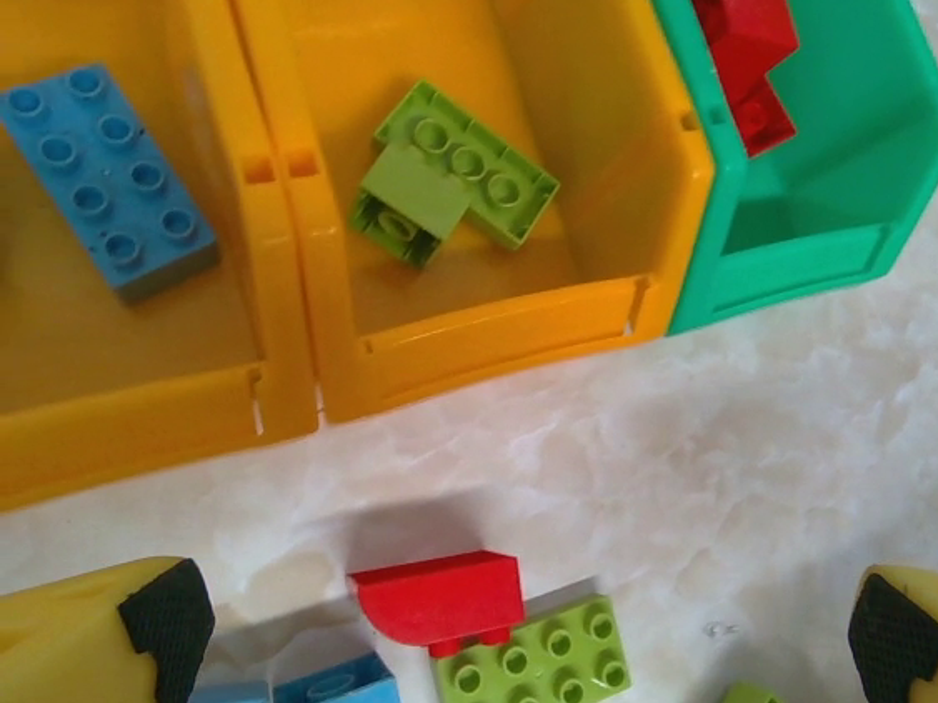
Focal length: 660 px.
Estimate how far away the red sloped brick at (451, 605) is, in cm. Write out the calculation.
Physical size ≈ 4.6 cm
Edge pixels: (368, 621), (524, 593)
Size in pixels = √((524 − 368)² + (621 − 593)²) = 158 px
Distance from the camera = focal length × physical size ÷ size in pixels = 660 × 4.6 ÷ 158 = 19.2 cm
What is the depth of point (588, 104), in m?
0.226
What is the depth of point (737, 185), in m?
0.200
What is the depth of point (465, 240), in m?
0.244
